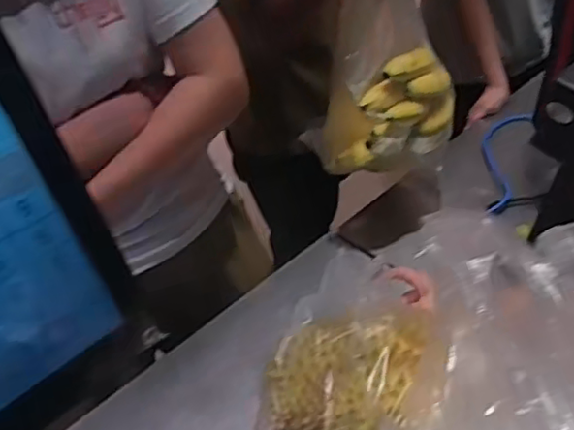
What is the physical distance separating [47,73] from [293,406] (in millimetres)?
428

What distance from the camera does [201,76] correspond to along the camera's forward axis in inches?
29.87

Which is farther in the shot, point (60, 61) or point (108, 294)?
point (60, 61)

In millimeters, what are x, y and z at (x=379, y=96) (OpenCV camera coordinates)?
(126, -160, 838)

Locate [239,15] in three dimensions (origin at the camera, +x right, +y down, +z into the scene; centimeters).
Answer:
(-7.2, -31.3, 101.2)

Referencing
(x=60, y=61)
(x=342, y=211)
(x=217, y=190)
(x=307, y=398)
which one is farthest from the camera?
(x=342, y=211)

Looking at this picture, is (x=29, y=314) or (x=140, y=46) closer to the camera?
(x=29, y=314)

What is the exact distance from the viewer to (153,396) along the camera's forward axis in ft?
2.649

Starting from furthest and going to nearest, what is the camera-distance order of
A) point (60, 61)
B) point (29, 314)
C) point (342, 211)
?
point (342, 211) > point (60, 61) > point (29, 314)

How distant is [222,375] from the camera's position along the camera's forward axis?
2.629ft

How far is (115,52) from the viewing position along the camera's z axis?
28.66 inches

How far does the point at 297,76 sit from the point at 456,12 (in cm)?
36.7

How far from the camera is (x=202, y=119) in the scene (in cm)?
77.1

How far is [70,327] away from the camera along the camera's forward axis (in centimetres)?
36.6

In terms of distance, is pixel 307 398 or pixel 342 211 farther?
pixel 342 211

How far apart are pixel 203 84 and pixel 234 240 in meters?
0.275

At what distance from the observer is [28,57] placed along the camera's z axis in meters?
0.682

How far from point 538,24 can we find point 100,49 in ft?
3.287

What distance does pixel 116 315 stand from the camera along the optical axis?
386 mm

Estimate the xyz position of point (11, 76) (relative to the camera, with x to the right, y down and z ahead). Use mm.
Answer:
(-129, -65, 318)

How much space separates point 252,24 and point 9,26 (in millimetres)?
433

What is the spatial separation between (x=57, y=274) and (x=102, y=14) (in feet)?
1.474

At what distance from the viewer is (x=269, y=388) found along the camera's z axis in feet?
2.117
